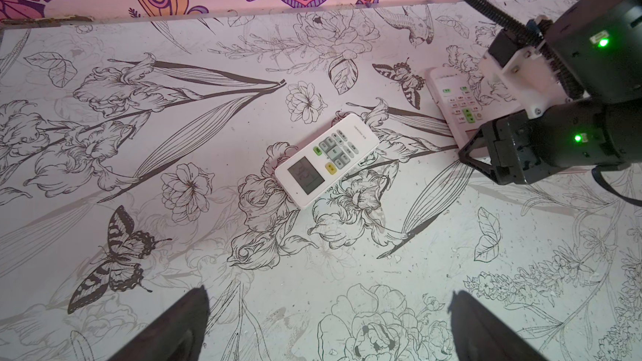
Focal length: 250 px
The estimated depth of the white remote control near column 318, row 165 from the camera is 293 millimetres.
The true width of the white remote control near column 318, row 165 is 53 millimetres.
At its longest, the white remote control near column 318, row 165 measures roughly 131 millimetres.
